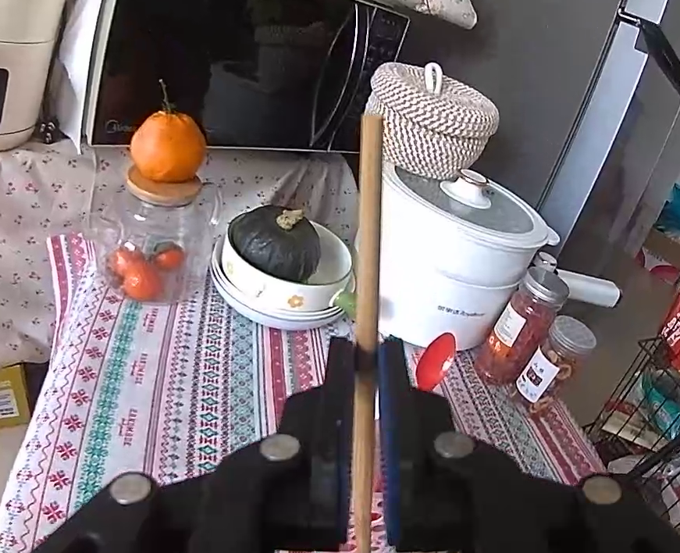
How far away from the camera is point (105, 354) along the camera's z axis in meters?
0.412

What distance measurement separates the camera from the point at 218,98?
1.851ft

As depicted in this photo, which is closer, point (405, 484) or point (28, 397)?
point (405, 484)

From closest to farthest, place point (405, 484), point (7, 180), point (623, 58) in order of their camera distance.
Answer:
point (405, 484) → point (7, 180) → point (623, 58)

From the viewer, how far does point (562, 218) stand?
2.309ft

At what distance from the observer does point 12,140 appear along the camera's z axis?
1.564 feet

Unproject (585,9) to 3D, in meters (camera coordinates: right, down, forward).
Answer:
(0.387, -0.414, 0.599)

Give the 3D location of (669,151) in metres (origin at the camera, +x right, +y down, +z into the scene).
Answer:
(0.797, -0.287, 0.934)

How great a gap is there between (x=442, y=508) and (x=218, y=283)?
472 millimetres

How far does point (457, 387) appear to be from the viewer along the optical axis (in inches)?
21.18

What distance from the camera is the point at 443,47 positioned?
0.812 metres

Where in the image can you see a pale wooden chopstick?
(368, 241)

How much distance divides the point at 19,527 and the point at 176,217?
1.106ft

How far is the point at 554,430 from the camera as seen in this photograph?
0.514 meters

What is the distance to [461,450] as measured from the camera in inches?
3.08

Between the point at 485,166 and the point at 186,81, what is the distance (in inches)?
20.44

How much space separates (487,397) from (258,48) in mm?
513

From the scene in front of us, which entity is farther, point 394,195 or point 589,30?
point 589,30

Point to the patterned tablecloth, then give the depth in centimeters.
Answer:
(168, 366), 43.0 centimeters
